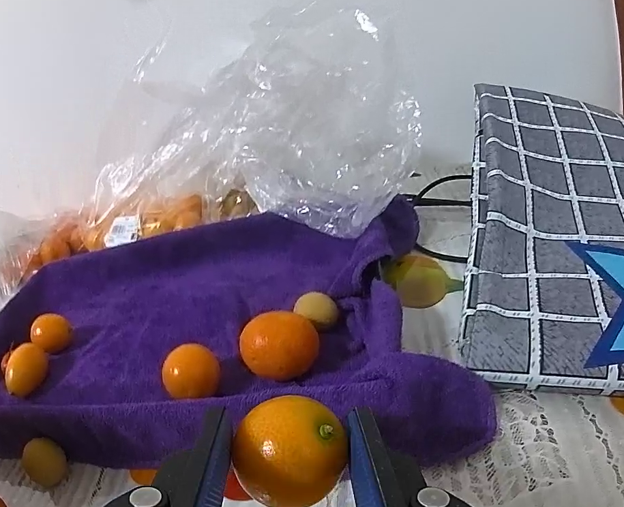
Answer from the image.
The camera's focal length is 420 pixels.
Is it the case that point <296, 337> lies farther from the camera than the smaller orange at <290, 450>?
yes
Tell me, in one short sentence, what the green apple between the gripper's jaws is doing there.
The gripper is holding an orange citrus fruit, not a green apple.
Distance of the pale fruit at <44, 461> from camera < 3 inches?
no
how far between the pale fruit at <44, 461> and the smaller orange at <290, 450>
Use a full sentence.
Measured point to point, the pale fruit at <44, 461> and the smaller orange at <290, 450> are 6.4 inches apart.
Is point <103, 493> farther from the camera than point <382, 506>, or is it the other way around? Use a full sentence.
Out of point <103, 493> and point <382, 506>, the one further from the camera is point <103, 493>.
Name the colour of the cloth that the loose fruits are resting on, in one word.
Purple
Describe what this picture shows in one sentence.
A gripper holds an orange citrus fruit in front of a purple cloth with several other round fruits on it, with a clear plastic bag behind and a grey checked object to the right.
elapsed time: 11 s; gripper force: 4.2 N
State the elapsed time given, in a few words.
11 seconds
